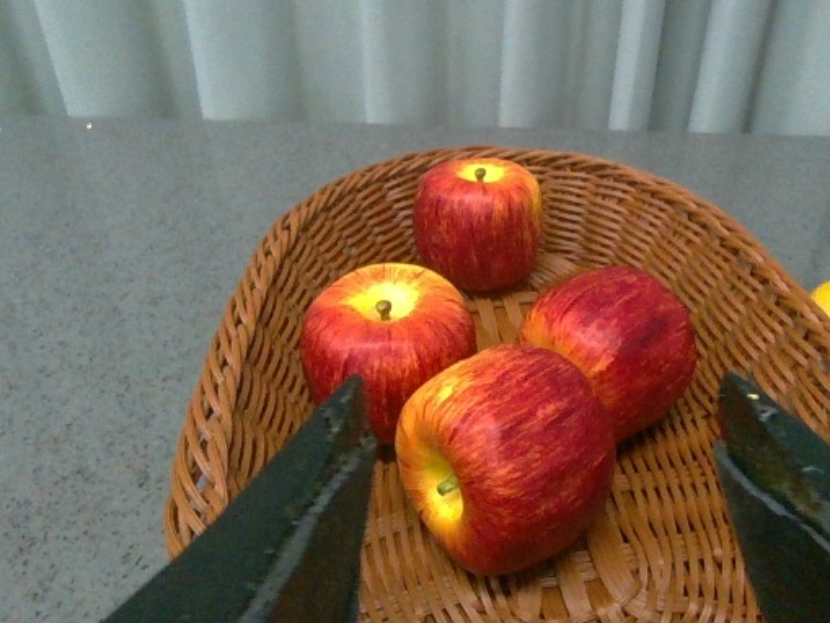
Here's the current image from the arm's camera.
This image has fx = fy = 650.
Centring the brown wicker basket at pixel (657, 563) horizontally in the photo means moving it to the left.
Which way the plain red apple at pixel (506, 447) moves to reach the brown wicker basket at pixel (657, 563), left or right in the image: right.
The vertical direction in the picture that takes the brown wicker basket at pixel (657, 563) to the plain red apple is up.
